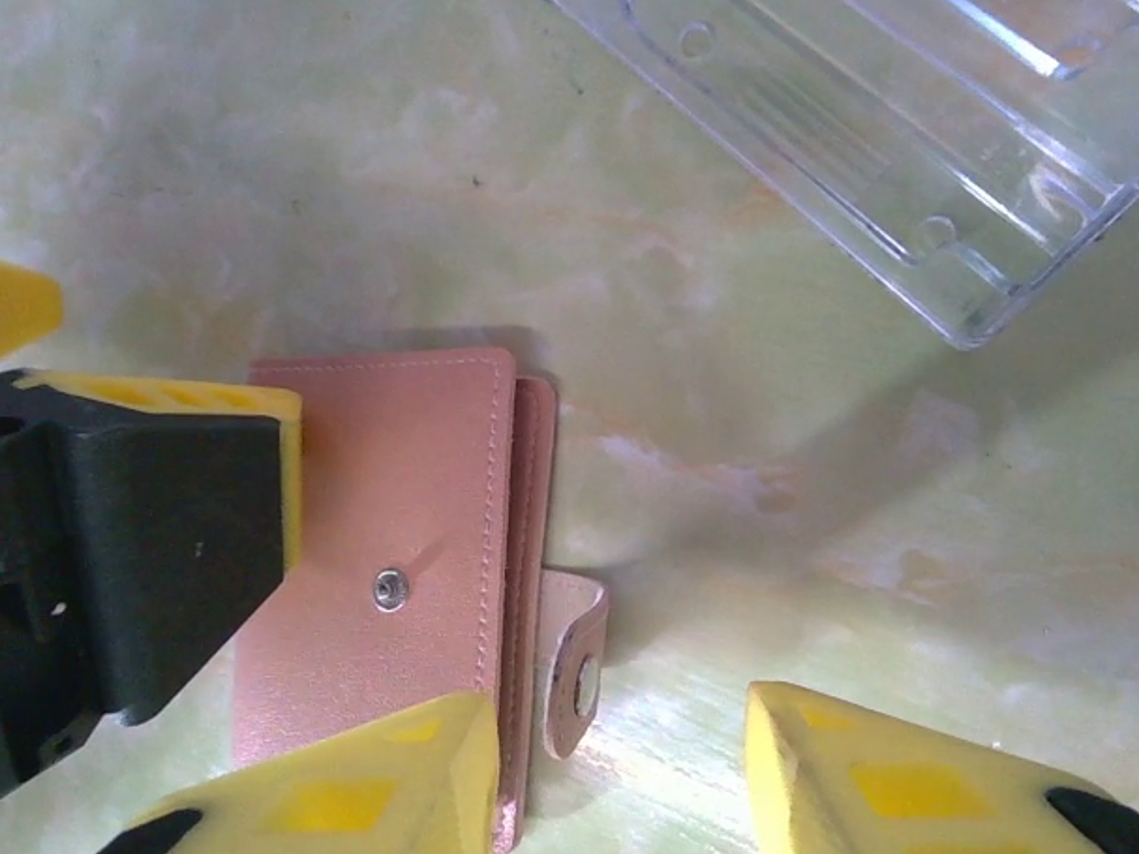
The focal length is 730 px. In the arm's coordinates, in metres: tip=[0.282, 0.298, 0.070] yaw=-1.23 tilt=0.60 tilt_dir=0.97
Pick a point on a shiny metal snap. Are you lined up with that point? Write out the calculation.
Shiny metal snap: pixel (389, 592)
Going straight down, the gripper lands at: (726, 625)
Error right in the picture ≈ -0.071 m
Error up in the picture ≈ 0.006 m
Picture right, in the arm's axes = (cos(yaw), sin(yaw)) = (cos(-1.23), sin(-1.23)) = (0.334, -0.942)
Picture up, in the arm's axes = (-sin(yaw), cos(yaw)) = (0.942, 0.334)
Move = error right * picture right + error up * picture up = -0.071 * (0.334, -0.942) + 0.006 * (0.942, 0.334) = (-0.018, 0.069) m
New position = tip + move = (0.282, 0.298) + (-0.018, 0.069) = (0.264, 0.367) m
Length of the move = sqrt((-0.018)^2 + 0.069^2) = 0.071 m
Lined up (within 0.02 m)? 0.071 >= 0.02, so no
